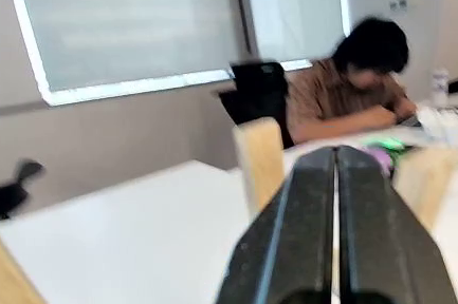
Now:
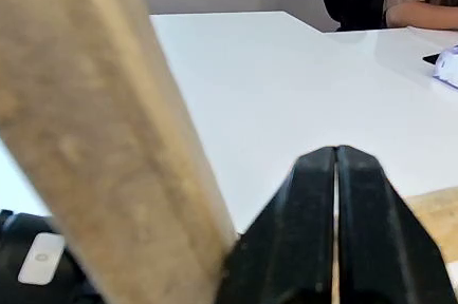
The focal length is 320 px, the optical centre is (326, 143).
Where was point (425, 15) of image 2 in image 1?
[321, 128]
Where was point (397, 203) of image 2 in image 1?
on the gripper
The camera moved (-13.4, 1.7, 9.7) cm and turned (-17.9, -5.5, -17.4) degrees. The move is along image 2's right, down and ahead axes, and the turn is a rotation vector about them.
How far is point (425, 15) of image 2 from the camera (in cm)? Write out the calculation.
Match in image 1: (321, 128)
Lens distortion: small
Without the rotation = (321, 128) rotated by (17.9, 5.5, 17.4) degrees = (373, 28)
Parallax in x = 373 - 425 = -52 px
Pixels from centre = 373 - 326 = 47 px
Depth = (focal length * move right - pixels from centre * move ahead) / parallax = (320 * (-13.4) - 47 * 9.7) / (-52) = (-4288 - 455.9) / (-52) = -4743.9 / (-52) = 91.2 cm
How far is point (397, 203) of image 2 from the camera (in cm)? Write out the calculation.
Match in image 1: it moves with the camera, so can't triangulate
Depth ≈ 7.0 cm
